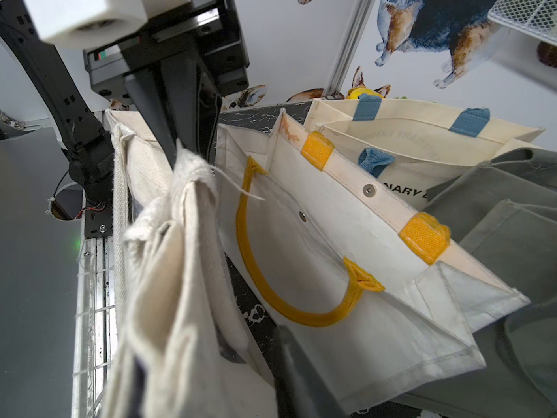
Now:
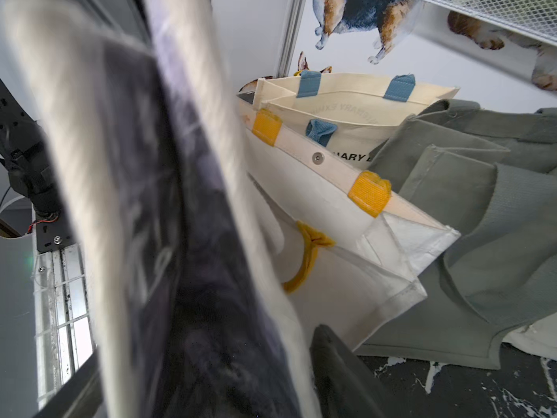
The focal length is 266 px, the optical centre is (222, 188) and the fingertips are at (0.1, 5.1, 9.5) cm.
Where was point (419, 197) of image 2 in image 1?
[483, 252]
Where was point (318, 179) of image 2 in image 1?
[366, 212]
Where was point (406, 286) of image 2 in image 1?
[461, 349]
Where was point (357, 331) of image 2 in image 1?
[397, 381]
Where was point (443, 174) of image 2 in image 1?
[517, 232]
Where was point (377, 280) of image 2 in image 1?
[426, 334]
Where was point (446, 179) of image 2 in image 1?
[519, 238]
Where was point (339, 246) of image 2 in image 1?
[387, 292]
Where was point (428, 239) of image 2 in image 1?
[489, 299]
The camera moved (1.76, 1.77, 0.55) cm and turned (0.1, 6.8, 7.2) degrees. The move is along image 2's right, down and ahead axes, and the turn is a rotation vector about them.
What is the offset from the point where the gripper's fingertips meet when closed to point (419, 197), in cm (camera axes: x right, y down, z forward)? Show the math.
In image 1: (483, 252)
Lens distortion: small, but non-square pixels can throw off triangulation
Depth by eye ≈ 26.5 cm
Right of the camera ≈ 19.8 cm
Down from the camera ≈ 0.9 cm
From the fingertips = (right, down, depth) − fingertips = (19.8, 0.9, 26.5) − (0.1, 5.1, 9.5) = (19.7, -4.2, 17.0) cm
Would closing now pinch that exact spot? no
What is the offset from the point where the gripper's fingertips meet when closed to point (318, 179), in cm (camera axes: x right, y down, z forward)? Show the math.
In image 1: (366, 212)
Lens distortion: small, but non-square pixels can throw off triangulation
Depth by eye ≈ 32.7 cm
Right of the camera = (x − centre x) × depth ÷ focal length = (318 − 222) × 32.7 ÷ 266 = 11.8 cm
Down from the camera = (y − centre y) × depth ÷ focal length = (179 − 188) × 32.7 ÷ 266 = -1.1 cm
From the fingertips = (right, down, depth) − fingertips = (11.8, -1.1, 32.7) − (0.1, 5.1, 9.5) = (11.7, -6.2, 23.2) cm
Would closing now pinch that exact spot? no
